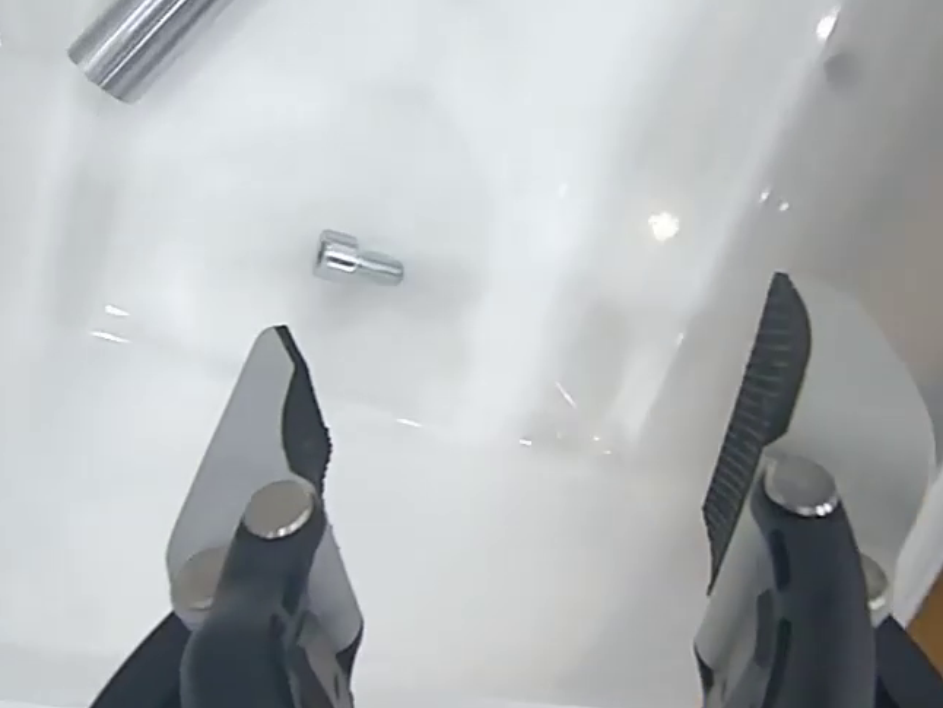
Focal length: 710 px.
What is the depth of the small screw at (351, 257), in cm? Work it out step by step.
Actual span ≈ 2.2 cm
Edge pixels: (317, 251), (403, 268)
Span in pixels = √((403 − 317)² + (268 − 251)²) = 88 px
Depth = focal length × actual span / span in pixels = 710 × 2.2 / 88 = 17.8 cm
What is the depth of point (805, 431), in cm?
9.0
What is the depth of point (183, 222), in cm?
17.5
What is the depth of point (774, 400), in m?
0.10
